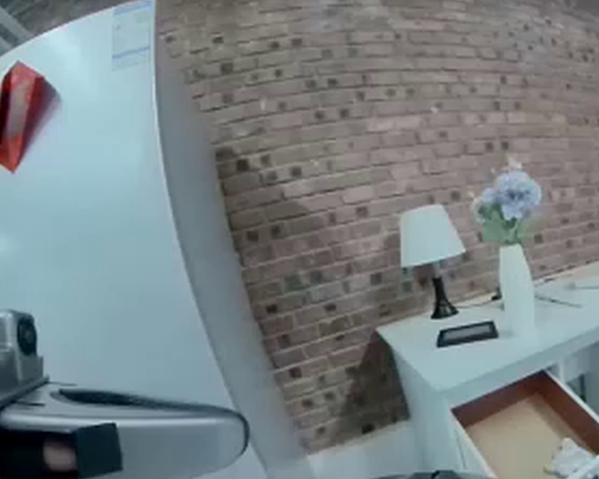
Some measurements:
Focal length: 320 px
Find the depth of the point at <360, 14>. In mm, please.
about 1226 mm
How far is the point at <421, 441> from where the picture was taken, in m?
about 0.897 m
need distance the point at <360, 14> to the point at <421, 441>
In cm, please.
about 160.5 cm
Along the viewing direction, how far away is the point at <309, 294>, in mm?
about 1134 mm
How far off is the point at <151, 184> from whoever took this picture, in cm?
about 54.1 cm
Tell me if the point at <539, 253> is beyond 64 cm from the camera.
yes
